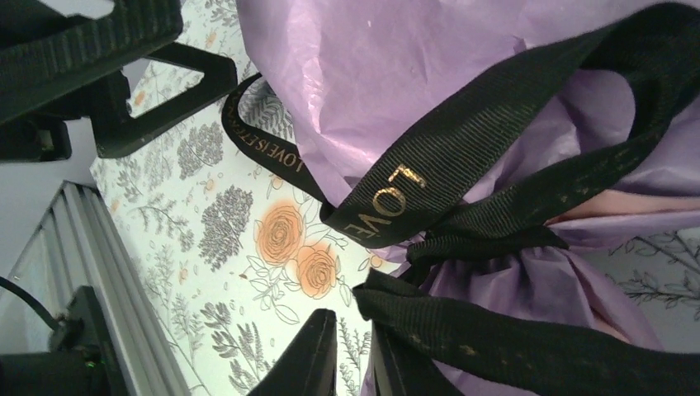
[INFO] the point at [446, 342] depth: 2.8in
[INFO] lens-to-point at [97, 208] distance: 16.3in
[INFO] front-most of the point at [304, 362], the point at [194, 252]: the point at [304, 362]
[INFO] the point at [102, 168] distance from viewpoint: 16.8in
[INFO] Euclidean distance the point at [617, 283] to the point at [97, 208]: 19.3in
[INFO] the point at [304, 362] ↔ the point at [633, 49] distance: 4.2in
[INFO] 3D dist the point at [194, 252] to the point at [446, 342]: 9.7in
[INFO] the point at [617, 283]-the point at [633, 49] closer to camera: the point at [633, 49]
